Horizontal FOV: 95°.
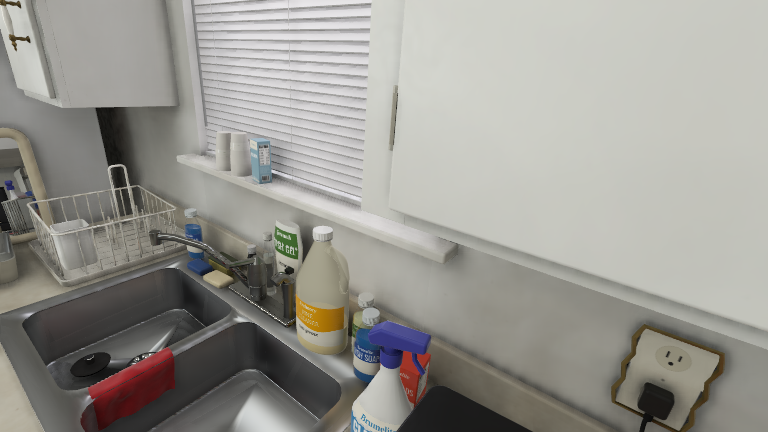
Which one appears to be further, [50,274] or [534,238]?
[50,274]

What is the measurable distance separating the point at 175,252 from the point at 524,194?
1.235 metres

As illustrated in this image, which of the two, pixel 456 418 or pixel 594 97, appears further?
pixel 456 418

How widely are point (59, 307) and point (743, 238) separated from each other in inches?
50.23

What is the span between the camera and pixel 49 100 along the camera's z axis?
3.187ft

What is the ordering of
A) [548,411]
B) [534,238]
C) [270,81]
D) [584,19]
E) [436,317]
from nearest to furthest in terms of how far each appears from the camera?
1. [584,19]
2. [534,238]
3. [548,411]
4. [436,317]
5. [270,81]

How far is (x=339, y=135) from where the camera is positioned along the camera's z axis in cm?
79.4

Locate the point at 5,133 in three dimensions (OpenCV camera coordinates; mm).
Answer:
(-1180, -257, 1103)

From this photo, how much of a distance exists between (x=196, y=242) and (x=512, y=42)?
2.917 feet

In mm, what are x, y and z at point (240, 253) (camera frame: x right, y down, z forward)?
(-453, 118, 1117)

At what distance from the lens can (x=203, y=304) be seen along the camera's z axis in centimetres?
106.0

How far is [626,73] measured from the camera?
0.680 feet

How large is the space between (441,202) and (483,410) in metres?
0.258

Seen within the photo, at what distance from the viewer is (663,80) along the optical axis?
0.198 metres

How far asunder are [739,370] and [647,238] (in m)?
0.425

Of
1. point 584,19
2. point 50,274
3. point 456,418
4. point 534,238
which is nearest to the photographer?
point 584,19

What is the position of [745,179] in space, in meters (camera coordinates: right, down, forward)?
(0.193, -0.020, 0.189)

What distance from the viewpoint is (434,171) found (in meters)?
0.300

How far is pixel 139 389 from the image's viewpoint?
0.725 metres

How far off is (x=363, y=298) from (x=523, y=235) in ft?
1.760

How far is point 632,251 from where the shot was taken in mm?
229

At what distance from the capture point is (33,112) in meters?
1.162

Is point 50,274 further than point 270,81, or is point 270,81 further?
point 50,274
